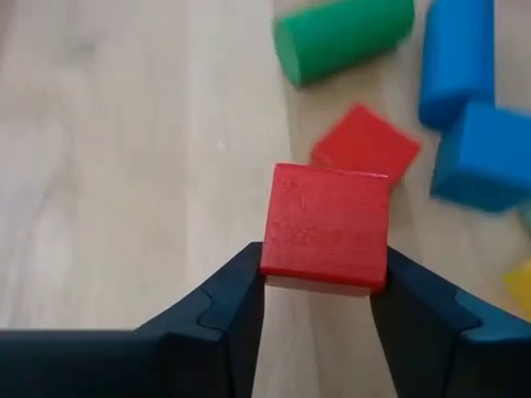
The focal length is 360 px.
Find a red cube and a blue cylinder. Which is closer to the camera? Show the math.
Red cube: at (325, 226), depth ~ 8.7 cm
Blue cylinder: at (457, 58), depth ~ 14.7 cm
Comparison: 8.7 < 14.7
Answer: red cube
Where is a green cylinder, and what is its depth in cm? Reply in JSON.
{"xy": [344, 37], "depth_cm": 15.8}
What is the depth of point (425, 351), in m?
0.070
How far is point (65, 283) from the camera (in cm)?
14.0
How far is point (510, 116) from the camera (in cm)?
13.3
